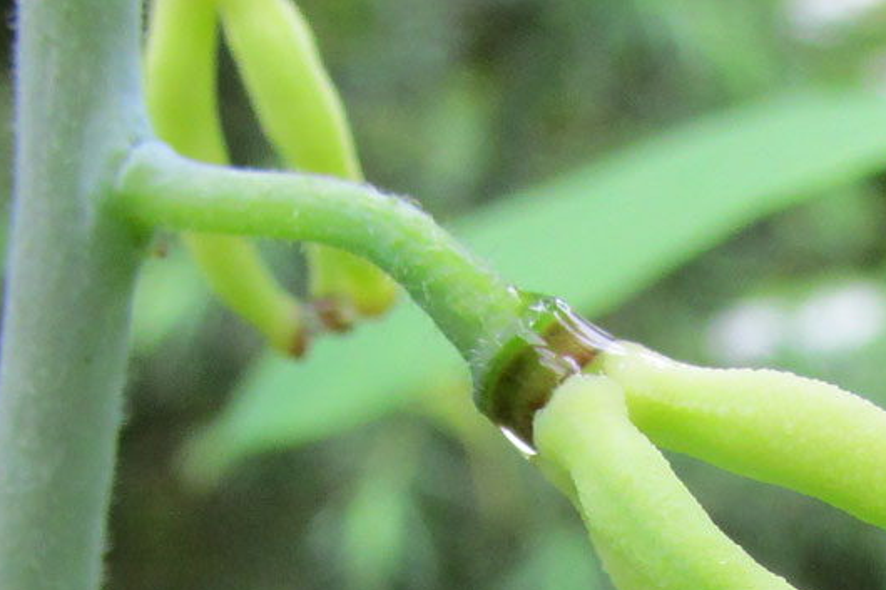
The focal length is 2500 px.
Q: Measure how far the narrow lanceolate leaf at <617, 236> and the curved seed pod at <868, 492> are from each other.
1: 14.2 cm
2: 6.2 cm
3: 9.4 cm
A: 3
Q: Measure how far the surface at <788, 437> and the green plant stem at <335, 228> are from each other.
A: 1.8 cm.
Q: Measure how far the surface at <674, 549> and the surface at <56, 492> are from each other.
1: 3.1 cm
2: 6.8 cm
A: 1
